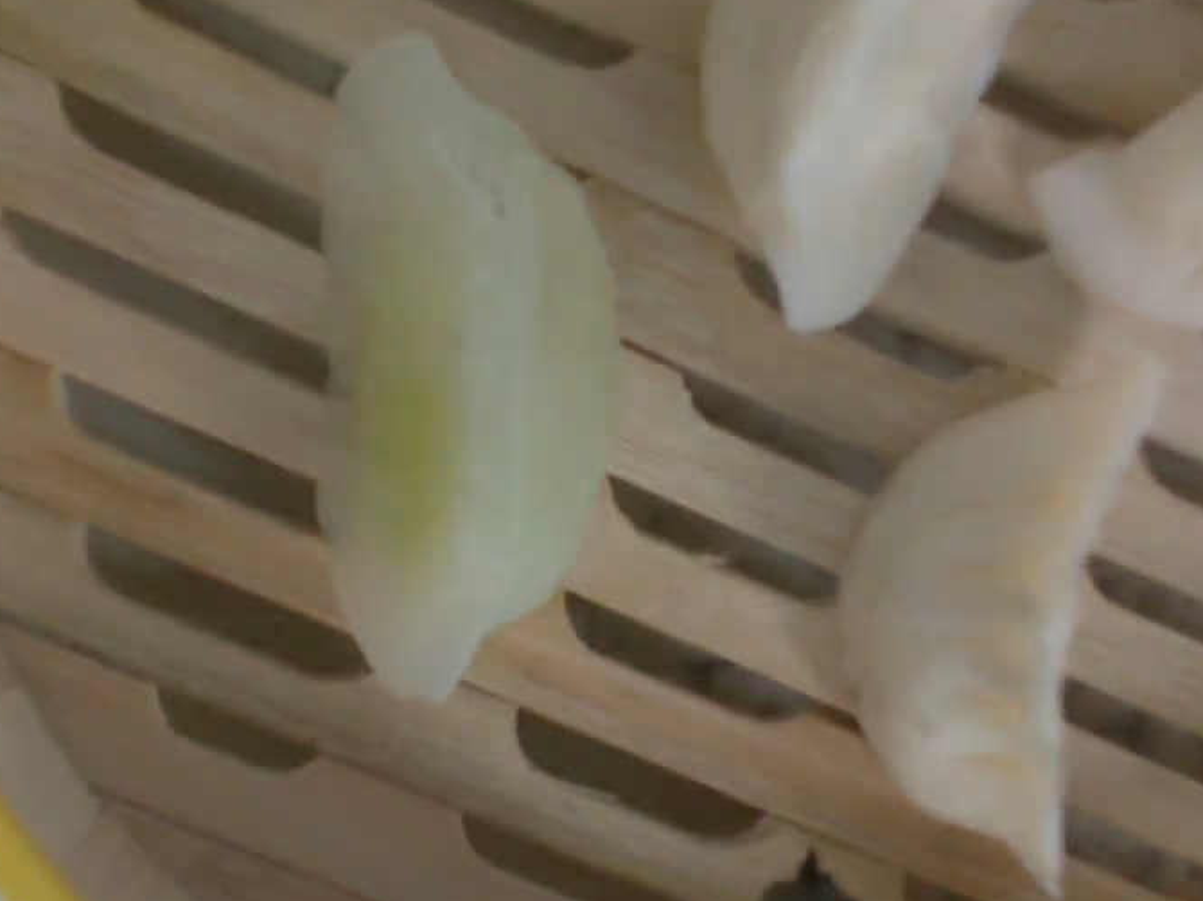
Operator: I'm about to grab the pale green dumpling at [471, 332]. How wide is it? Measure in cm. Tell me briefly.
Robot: Best guess: 3.1 centimeters.
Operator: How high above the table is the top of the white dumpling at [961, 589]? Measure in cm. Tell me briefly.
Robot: It reaches 3.9 centimeters.
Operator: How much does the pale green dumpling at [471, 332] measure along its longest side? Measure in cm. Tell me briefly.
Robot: close to 5.6 centimeters
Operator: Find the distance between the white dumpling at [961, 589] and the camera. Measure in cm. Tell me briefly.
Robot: Around 17.4 centimeters.
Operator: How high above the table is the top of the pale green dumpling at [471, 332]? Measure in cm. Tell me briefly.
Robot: Its top is 5.0 centimeters up.
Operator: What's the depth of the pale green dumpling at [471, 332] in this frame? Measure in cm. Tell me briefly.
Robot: 15.7 centimeters.
